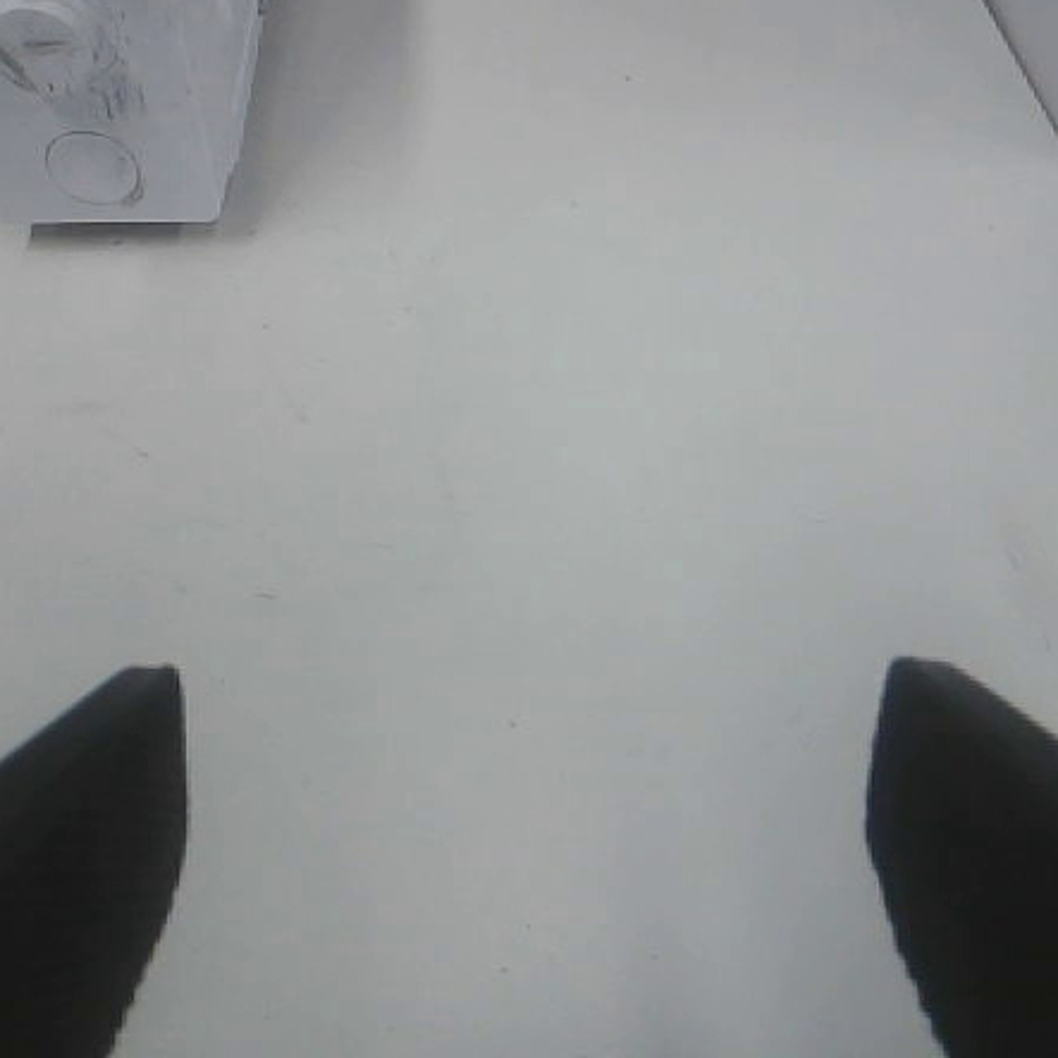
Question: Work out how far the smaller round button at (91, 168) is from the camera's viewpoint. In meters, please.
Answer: Its depth is about 0.483 meters.

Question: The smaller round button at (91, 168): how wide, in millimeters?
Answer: Just about 35 millimeters.

